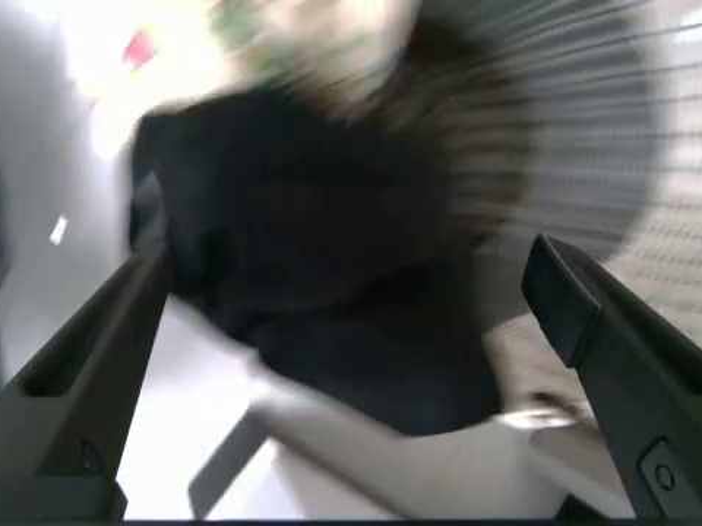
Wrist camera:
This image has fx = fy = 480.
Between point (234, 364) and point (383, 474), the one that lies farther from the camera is point (383, 474).
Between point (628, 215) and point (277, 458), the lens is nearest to point (628, 215).
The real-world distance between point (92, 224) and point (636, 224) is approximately 0.615 meters.
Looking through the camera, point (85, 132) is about 0.522 meters away.
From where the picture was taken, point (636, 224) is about 0.523 meters away.
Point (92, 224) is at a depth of 0.543 meters.
